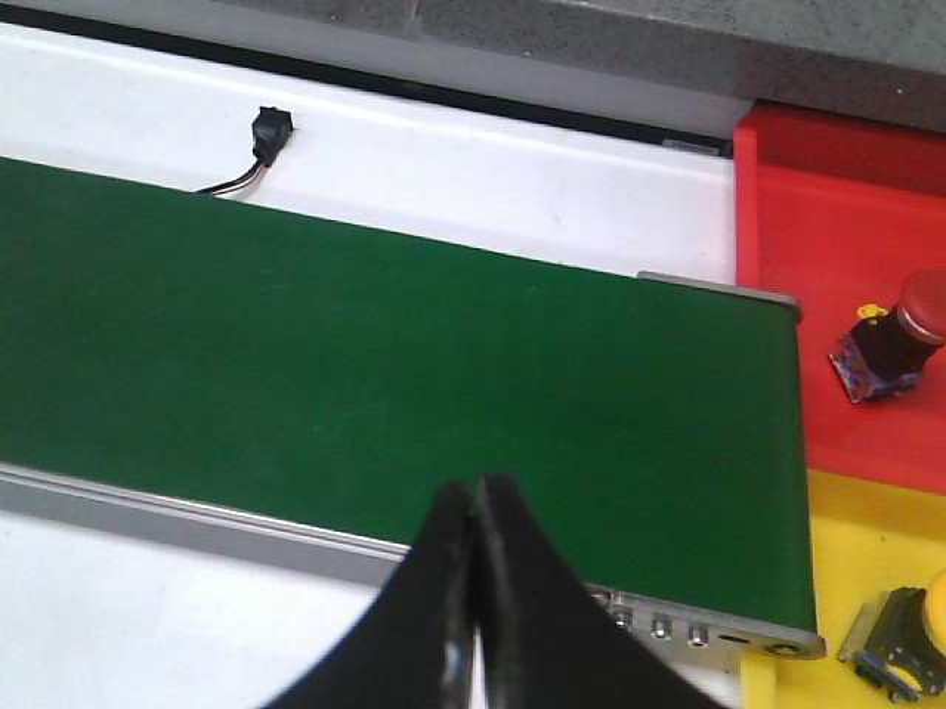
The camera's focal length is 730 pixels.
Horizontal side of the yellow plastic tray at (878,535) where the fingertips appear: left
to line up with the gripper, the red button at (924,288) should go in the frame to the left.
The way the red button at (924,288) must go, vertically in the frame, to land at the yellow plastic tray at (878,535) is down.
